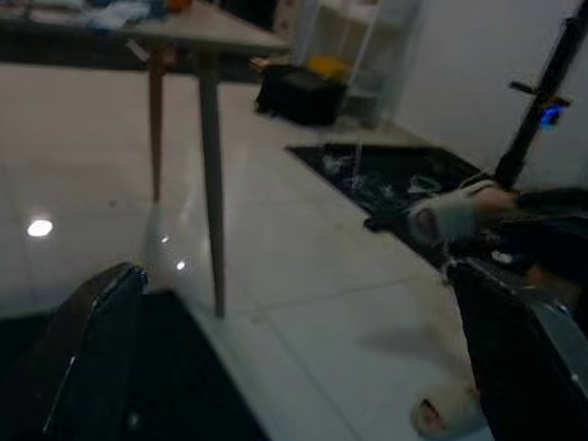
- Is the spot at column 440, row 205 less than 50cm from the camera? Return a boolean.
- false
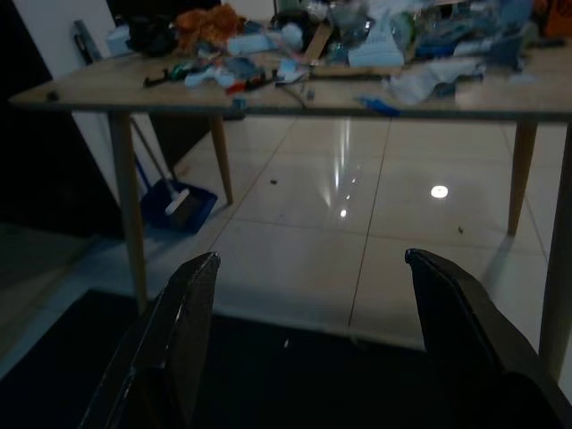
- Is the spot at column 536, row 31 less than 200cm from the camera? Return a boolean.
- true
